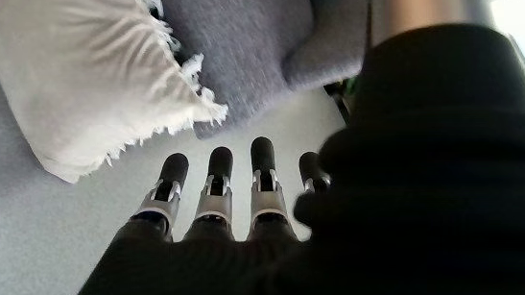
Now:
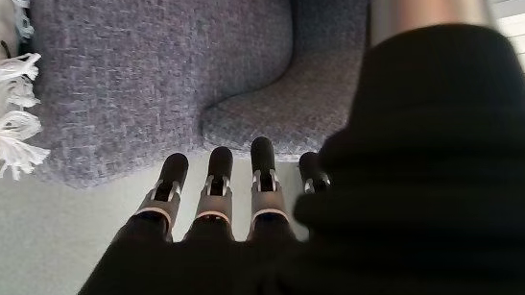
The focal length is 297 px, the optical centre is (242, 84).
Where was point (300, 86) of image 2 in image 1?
[335, 26]
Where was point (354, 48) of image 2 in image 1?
out of view
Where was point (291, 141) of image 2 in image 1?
[352, 59]
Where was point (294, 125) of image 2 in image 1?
[350, 49]
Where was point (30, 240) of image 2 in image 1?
[183, 199]
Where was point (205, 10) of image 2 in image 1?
out of view
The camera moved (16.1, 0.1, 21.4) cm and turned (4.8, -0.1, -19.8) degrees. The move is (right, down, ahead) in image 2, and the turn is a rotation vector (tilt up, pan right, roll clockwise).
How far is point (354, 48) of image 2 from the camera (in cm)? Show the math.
In image 1: out of view, so can't triangulate
Depth ≈ 69.0 cm
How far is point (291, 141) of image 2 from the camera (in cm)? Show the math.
In image 1: (352, 59)
Lens distortion: small
Without the rotation = (352, 59) rotated by (-4.8, 0.1, 19.8) degrees = (350, 122)
Parallax in x = 350 - 291 = 59 px
Pixels from centre = 350 - 242 = 108 px
Depth = (focal length · move right - pixels from centre · move ahead) / parallax = (297 · 16.1 - 108 · 21.4) / 59 = (4781.7 - 2311.2) / 59 = 2470.5 / 59 = 41.9 cm
